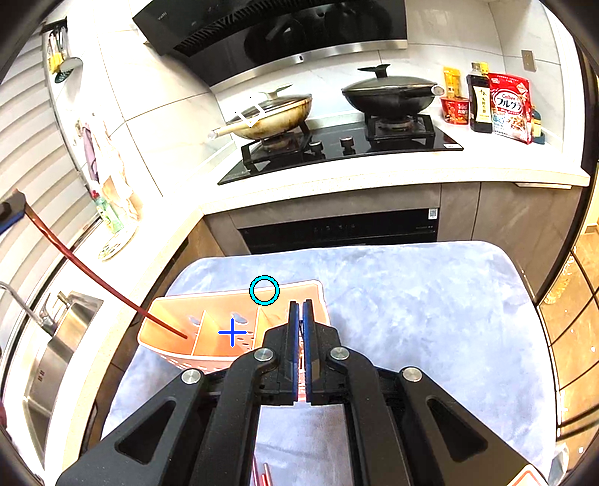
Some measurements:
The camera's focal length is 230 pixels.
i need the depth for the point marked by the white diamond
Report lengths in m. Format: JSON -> {"answer_m": 0.649}
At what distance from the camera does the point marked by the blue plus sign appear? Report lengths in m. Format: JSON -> {"answer_m": 0.240}
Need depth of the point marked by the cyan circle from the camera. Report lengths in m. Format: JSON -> {"answer_m": 0.193}
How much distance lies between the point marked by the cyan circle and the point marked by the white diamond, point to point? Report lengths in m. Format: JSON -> {"answer_m": 0.678}
